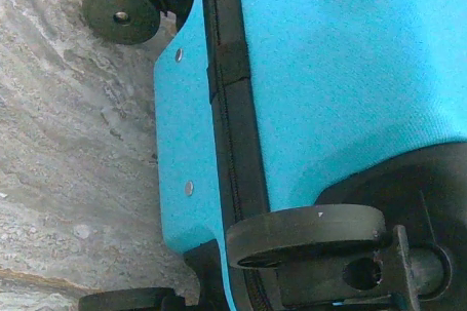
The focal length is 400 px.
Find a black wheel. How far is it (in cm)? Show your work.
Pixel: (120, 9)
Edge pixels: (82, 5), (160, 16)
Size in pixels = sqrt((160 - 82)**2 + (16 - 5)**2) = 79 px
Actual size ~ 5.7 cm
Distance = focal length * actual size / size in pixels = 400 * 5.7 / 79 = 28.9 cm
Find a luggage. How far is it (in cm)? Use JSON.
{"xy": [376, 176], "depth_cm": 16.6}
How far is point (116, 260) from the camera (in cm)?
28.2
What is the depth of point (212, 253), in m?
0.260
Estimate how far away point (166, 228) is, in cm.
28.7
